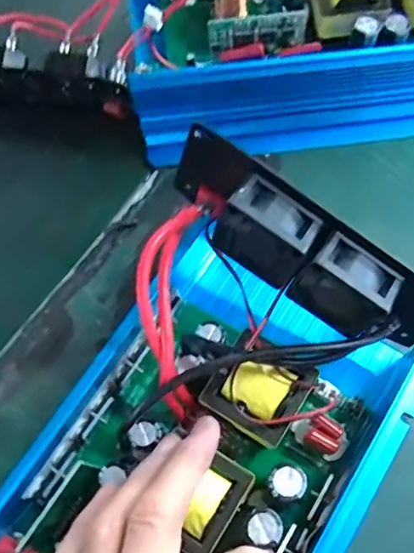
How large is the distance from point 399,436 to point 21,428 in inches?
8.29

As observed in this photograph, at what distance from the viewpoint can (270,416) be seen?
0.753 feet

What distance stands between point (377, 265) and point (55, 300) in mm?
195

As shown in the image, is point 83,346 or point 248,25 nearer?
point 83,346

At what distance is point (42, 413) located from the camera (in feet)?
0.933

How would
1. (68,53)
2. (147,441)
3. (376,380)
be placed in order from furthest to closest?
(68,53) → (376,380) → (147,441)

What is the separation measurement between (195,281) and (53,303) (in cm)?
8.8

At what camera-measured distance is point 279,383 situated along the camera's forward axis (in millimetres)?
234

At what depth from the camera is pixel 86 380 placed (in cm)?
25.0

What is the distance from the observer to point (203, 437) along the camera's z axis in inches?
8.29

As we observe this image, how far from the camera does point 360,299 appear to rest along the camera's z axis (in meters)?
0.210

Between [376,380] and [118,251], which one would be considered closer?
[376,380]

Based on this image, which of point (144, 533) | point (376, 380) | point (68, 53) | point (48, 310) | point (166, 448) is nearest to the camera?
point (144, 533)

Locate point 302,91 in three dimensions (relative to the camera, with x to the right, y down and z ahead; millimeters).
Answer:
(60, -111, 330)

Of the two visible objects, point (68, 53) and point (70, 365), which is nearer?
point (70, 365)

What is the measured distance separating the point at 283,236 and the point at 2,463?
198mm

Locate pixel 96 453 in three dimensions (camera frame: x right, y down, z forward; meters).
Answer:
(-0.057, 0.092, 0.256)

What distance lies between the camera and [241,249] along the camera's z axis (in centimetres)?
23.8

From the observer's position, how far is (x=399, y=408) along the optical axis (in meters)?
0.272

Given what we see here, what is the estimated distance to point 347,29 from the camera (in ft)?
1.078

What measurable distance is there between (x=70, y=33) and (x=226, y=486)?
0.302 meters

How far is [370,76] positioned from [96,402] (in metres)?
0.251

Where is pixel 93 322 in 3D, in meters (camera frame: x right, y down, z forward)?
(-0.066, 0.029, 0.307)
